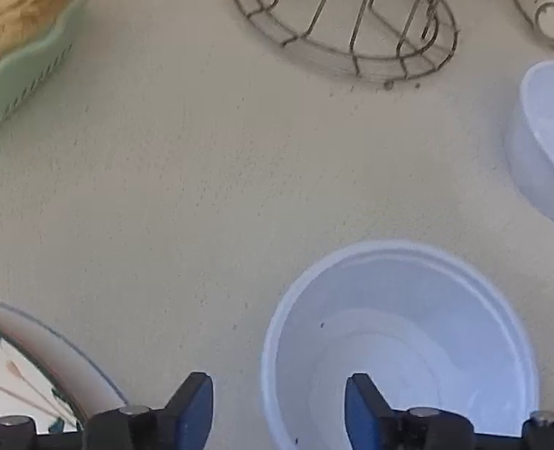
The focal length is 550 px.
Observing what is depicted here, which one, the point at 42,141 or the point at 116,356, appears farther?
the point at 42,141

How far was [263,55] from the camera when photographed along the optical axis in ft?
1.099

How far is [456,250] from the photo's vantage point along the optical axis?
11.45 inches

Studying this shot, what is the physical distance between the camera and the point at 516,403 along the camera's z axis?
8.29 inches

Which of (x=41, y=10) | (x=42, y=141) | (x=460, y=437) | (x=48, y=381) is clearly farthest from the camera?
(x=42, y=141)

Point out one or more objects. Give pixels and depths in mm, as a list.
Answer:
- white bowl (399,371): 245 mm
- pale countertop (150,180): 275 mm

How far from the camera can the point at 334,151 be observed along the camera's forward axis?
0.306m

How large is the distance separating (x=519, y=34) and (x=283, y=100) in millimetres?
237

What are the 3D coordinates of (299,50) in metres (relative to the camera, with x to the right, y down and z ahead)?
(0.014, -0.112, 0.342)

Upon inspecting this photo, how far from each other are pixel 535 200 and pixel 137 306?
241 mm

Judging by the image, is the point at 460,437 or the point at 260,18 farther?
the point at 260,18

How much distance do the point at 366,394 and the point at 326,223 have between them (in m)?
0.167

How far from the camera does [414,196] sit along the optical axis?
0.303 meters

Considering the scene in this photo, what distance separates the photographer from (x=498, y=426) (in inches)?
8.49

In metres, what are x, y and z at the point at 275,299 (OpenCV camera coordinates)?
(-0.001, 0.035, 0.257)

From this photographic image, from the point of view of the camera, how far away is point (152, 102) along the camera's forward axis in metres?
0.301

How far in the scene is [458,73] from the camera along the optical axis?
365 millimetres

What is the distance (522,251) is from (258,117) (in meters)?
0.171
